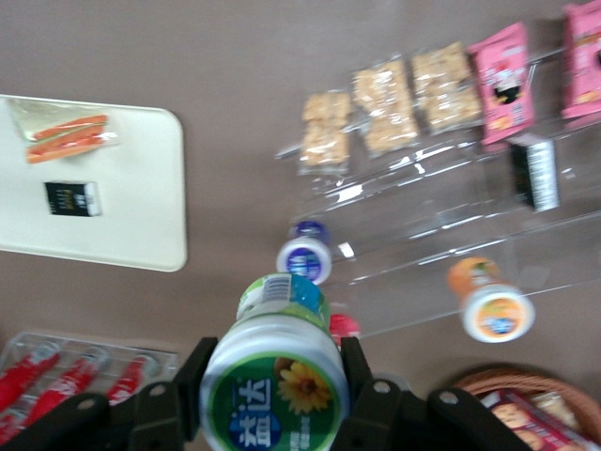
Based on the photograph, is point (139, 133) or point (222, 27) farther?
point (139, 133)

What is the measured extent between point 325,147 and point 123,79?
12.60 inches

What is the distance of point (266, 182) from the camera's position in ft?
1.823

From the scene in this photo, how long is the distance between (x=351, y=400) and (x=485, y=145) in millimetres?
434

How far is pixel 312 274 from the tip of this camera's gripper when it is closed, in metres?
0.255

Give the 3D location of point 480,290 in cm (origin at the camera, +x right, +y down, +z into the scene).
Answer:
(16.6, 6.1, 34.1)

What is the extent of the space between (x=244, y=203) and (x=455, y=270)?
12.75 inches

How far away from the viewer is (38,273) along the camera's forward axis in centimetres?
66.0

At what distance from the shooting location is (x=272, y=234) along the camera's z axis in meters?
0.582

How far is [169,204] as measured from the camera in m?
0.584

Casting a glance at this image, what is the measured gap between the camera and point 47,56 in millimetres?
532

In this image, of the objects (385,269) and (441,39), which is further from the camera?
(385,269)

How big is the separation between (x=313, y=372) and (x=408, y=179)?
44.8 cm

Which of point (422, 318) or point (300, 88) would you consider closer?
point (300, 88)

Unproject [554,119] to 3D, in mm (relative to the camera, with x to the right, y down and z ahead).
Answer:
(336, -143, 482)

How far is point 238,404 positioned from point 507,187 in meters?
0.515

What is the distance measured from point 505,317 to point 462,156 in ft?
0.835

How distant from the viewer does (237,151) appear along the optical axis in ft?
1.791

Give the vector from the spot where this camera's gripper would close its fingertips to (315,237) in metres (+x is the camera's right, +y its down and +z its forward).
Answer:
(0.023, -0.040, 0.276)

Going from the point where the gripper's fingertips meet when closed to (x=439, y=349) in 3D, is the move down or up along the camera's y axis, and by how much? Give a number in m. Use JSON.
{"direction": "down", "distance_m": 0.159}

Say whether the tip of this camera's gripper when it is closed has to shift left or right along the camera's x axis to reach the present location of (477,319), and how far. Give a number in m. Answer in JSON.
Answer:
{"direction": "right", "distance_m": 0.171}

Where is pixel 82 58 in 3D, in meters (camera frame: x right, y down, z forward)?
(-0.327, -0.246, 0.526)

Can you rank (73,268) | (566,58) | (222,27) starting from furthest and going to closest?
(73,268) → (222,27) → (566,58)

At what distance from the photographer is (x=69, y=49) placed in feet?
1.721

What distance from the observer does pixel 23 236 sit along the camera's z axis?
63.5cm

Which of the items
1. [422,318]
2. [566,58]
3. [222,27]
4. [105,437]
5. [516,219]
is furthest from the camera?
[422,318]

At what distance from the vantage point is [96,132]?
0.545 meters
